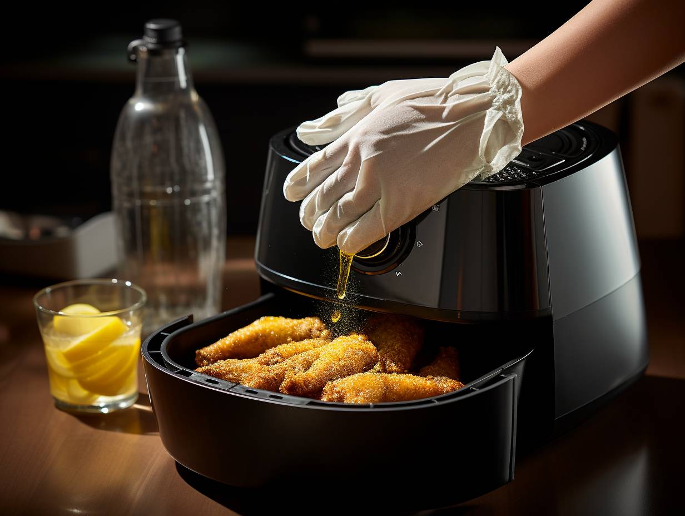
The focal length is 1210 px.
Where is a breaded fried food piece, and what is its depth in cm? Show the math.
Position in the image: (387, 388)
Edges: (321, 394), (462, 384)
Span in pixels = √((462 - 321)² + (394 - 384)²) = 141 px
True span ≈ 8.9 cm
Depth = focal length · true span / span in pixels = 1210 · 8.9 / 141 = 76.4 cm
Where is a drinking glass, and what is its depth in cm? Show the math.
Position in the image: (91, 342)
Edges: (87, 280), (98, 412)
Span in pixels = √((98 - 87)² + (412 - 280)²) = 132 px
True span ≈ 9.7 cm
Depth = focal length · true span / span in pixels = 1210 · 9.7 / 132 = 88.9 cm
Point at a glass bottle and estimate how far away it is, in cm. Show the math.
Position in the image: (168, 183)
Edges: (157, 22), (177, 315)
Span in pixels = √((177 - 157)² + (315 - 22)²) = 294 px
True span ≈ 27.7 cm
Depth = focal length · true span / span in pixels = 1210 · 27.7 / 294 = 114.0 cm
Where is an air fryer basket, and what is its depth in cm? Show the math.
Position in the image: (334, 430)
Edges: (150, 400), (515, 436)
Span in pixels = √((515 - 150)² + (436 - 400)²) = 367 px
True span ≈ 21.9 cm
Depth = focal length · true span / span in pixels = 1210 · 21.9 / 367 = 72.2 cm
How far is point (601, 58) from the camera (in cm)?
78.2
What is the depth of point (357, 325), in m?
0.856
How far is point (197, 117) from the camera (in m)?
1.110
